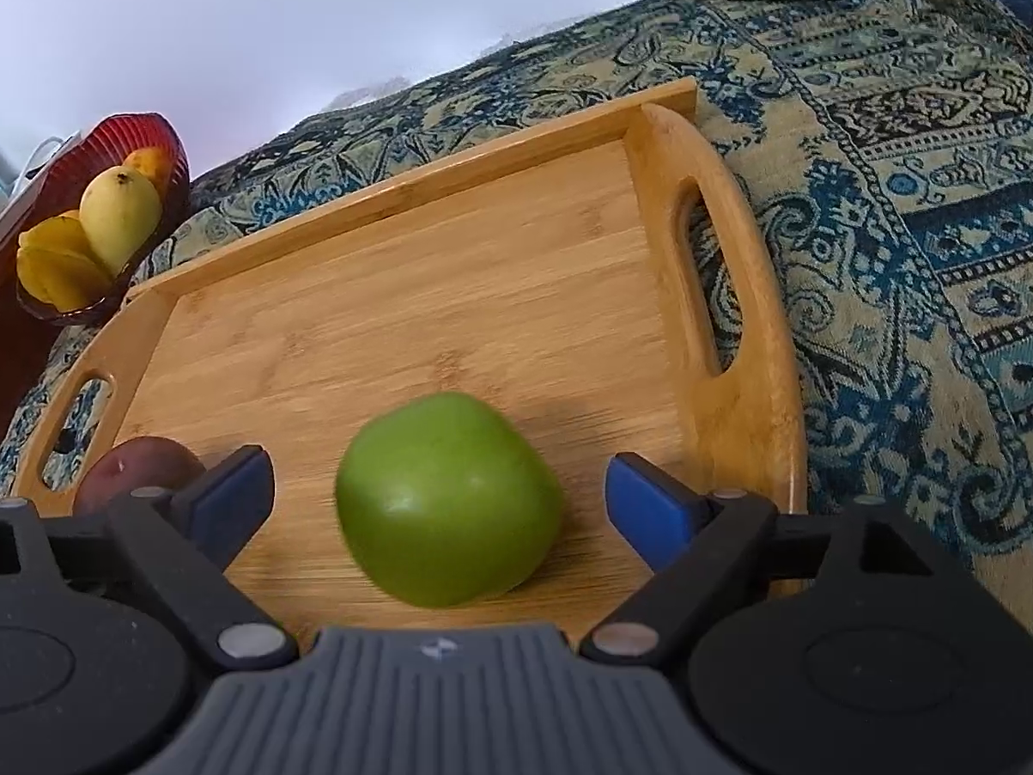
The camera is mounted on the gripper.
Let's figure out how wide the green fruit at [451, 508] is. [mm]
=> 50 millimetres
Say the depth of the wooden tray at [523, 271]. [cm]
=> 26.6 centimetres
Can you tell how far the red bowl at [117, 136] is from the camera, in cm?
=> 57.6 centimetres
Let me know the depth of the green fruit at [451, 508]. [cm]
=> 13.2 centimetres
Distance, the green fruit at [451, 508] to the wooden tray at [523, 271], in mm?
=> 149 millimetres
